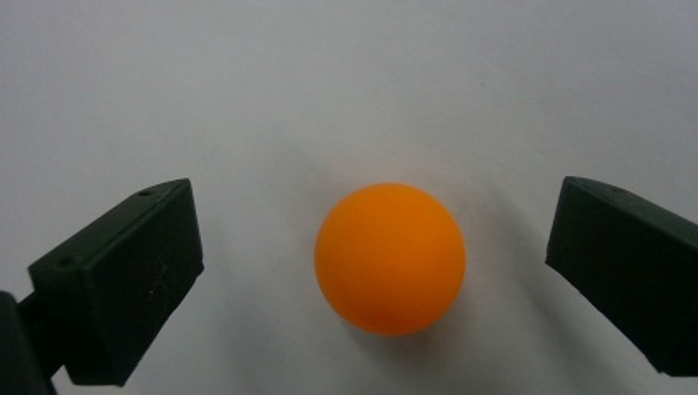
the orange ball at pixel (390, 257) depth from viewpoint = 8.8 cm
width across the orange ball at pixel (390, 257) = 3.9 cm
